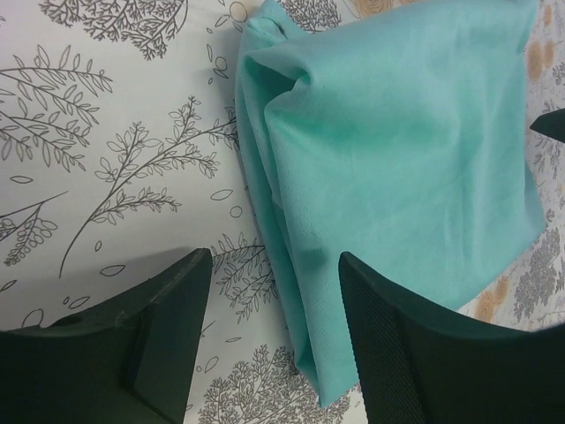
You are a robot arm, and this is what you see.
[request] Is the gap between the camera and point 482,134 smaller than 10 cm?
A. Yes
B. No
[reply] B.
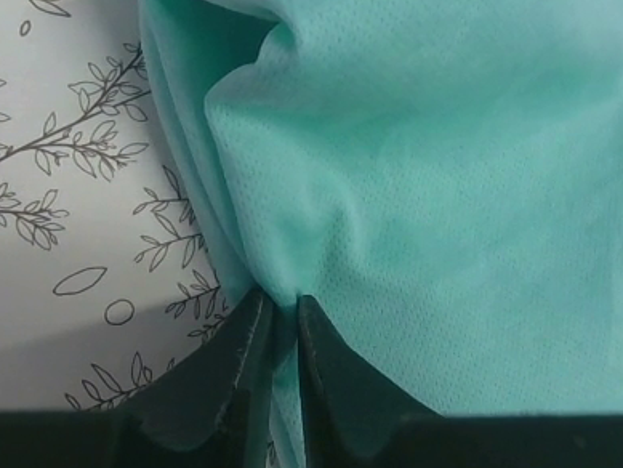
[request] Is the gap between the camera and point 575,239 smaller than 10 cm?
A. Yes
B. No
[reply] B.
